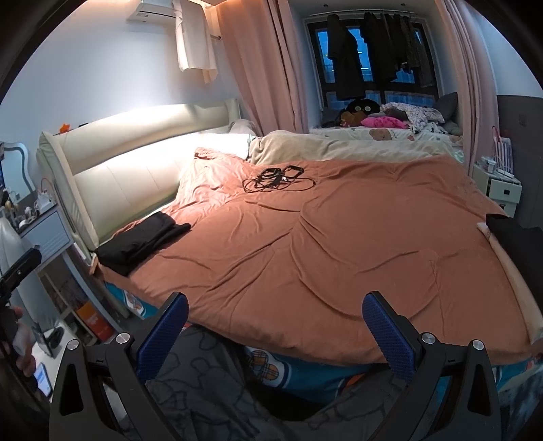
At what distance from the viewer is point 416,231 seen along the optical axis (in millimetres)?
490

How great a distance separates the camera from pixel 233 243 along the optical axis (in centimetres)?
61.3

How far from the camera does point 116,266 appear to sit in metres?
0.533

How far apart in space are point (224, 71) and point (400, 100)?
82.28 inches

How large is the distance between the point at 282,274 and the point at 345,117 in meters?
2.062

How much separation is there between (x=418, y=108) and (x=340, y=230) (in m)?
1.849

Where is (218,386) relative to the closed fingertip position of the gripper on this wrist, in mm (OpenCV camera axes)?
(-99, 232, 159)

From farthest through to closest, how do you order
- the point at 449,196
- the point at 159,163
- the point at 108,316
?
the point at 159,163
the point at 108,316
the point at 449,196

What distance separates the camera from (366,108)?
186.8 cm

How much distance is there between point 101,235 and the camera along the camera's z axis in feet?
2.725

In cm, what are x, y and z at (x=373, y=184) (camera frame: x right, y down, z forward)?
(45.2, -22.5, 86.1)

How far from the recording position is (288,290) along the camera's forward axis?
0.411m

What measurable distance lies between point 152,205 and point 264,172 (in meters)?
0.728

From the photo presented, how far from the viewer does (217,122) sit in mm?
1667

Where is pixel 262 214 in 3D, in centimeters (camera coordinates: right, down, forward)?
(-4.2, -7.1, 77.1)

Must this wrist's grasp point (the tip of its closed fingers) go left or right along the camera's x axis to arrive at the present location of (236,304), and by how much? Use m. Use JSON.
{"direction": "left", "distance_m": 0.076}

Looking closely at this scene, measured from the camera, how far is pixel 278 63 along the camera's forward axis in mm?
1411

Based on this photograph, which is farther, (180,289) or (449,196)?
(449,196)

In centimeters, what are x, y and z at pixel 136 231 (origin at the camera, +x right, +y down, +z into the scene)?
(-54.6, -1.0, 70.5)

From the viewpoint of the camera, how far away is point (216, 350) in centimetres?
36.0

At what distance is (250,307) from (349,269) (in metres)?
0.221

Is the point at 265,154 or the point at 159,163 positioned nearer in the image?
the point at 159,163

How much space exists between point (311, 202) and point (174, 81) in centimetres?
158.5

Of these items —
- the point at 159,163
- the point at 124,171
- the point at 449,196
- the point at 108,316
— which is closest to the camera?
the point at 449,196

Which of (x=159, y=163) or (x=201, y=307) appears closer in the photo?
(x=201, y=307)

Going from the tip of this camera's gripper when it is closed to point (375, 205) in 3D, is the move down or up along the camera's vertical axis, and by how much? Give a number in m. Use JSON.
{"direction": "up", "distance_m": 0.138}

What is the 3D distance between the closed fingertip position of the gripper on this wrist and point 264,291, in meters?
0.302
